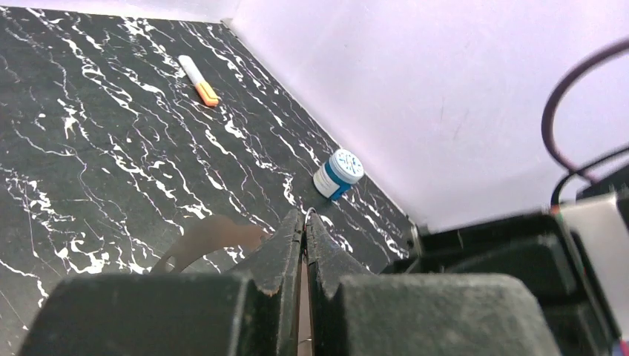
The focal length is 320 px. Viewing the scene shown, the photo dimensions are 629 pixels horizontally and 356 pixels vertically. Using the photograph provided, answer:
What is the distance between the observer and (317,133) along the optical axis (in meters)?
0.700

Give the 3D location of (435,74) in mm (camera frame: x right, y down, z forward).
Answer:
(246, -208, 622)

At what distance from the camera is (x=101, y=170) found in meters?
0.363

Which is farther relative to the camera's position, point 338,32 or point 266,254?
point 338,32

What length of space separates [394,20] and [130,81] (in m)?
0.489

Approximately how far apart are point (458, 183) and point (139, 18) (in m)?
0.700

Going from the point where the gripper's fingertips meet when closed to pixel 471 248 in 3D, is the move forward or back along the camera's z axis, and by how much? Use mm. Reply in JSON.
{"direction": "forward", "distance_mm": 23}

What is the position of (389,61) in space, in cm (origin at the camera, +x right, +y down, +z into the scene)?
(16.6, -24.4, 65.5)

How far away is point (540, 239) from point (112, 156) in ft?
1.372

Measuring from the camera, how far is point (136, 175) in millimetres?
384

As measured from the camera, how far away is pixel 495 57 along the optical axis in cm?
56.6

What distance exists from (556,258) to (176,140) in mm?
445

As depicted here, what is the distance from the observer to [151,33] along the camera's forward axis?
578mm

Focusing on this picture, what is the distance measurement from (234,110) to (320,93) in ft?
0.826

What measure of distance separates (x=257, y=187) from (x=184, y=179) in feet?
0.367

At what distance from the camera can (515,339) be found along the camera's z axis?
0.098ft

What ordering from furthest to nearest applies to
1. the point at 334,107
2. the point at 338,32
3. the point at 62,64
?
the point at 334,107, the point at 338,32, the point at 62,64

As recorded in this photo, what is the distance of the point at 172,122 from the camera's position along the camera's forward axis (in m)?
0.473

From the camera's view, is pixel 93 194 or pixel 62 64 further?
pixel 62 64

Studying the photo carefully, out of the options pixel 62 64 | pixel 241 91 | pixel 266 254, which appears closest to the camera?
pixel 266 254

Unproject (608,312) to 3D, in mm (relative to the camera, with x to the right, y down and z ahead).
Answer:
(127, 56, 135)

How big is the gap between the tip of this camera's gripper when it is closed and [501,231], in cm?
10.0

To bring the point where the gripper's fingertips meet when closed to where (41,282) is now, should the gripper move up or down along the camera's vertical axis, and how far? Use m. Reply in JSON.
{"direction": "down", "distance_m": 0.069}

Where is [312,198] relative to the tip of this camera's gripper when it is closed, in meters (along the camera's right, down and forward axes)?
(0.009, 0.012, 0.405)

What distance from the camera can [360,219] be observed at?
0.599m

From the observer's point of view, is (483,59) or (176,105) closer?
(176,105)

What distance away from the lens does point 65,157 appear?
34.7 centimetres
